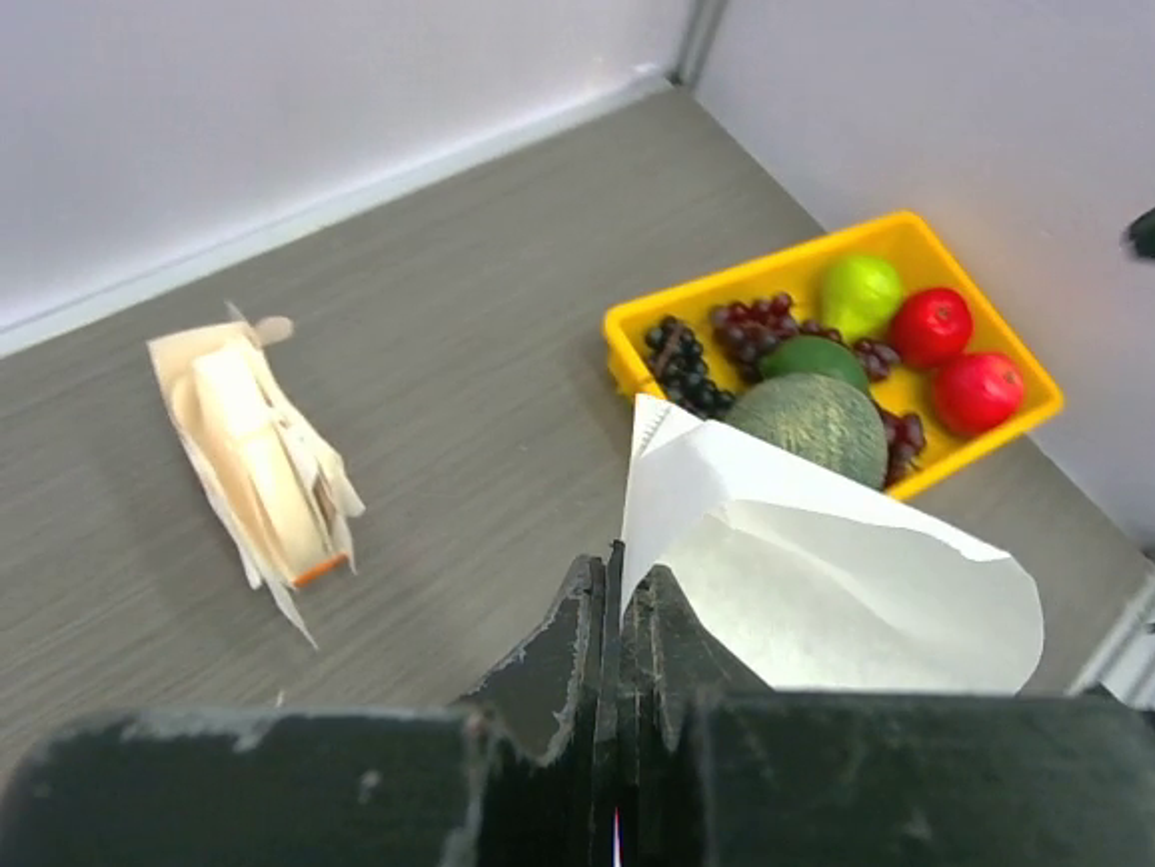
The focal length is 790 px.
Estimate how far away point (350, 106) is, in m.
0.632
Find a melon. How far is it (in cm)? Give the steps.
Location: (810, 414)
Opposite edges: (753, 388), (886, 448)
Size in pixels = √((886 - 753)² + (448 - 388)²) = 146 px
Physical size ≈ 10.1 cm
Distance = focal length × physical size / size in pixels = 790 × 10.1 / 146 = 54.7 cm
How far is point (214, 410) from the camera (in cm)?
46.2
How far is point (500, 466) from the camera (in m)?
0.615
